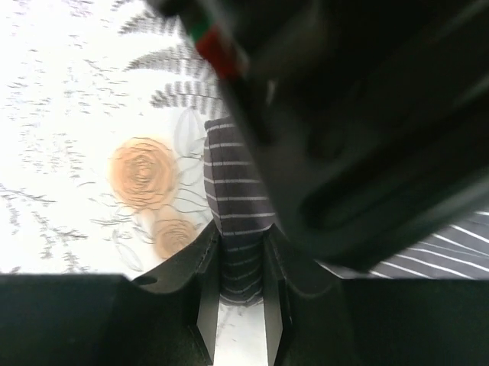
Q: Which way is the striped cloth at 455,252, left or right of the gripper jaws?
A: Right
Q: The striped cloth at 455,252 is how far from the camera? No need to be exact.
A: 13 cm
